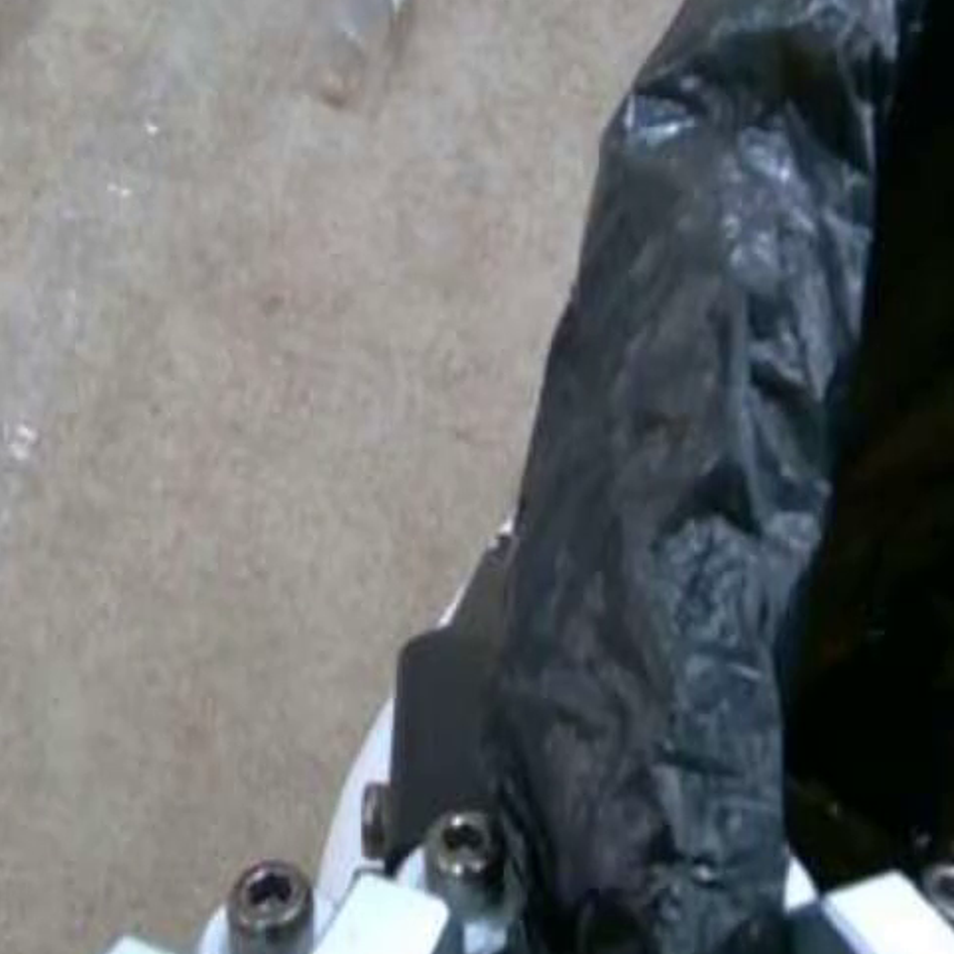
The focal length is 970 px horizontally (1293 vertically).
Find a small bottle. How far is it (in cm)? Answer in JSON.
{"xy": [354, 46], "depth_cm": 83.4}
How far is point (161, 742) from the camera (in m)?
0.518
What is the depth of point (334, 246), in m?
0.720
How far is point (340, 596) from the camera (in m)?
0.585
